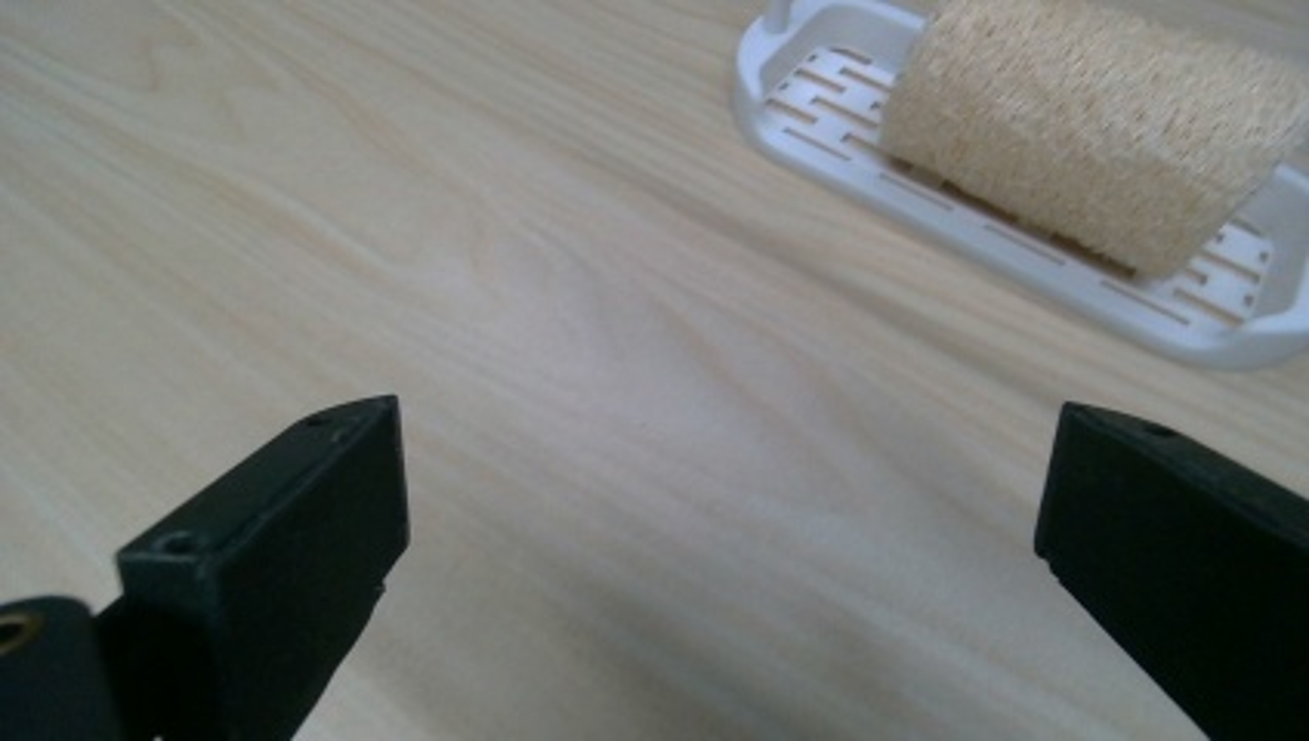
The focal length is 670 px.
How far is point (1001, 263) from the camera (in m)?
0.173
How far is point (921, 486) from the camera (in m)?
0.146
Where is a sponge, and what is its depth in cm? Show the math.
Location: (1097, 125)
Edges: (922, 37), (1258, 187)
Span in the image = √((1258 - 922)² + (187 - 37)²) = 368 px
Physical span ≈ 7.6 cm
Distance = focal length · physical span / span in the image = 670 · 7.6 / 368 = 13.8 cm
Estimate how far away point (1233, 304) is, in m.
0.169
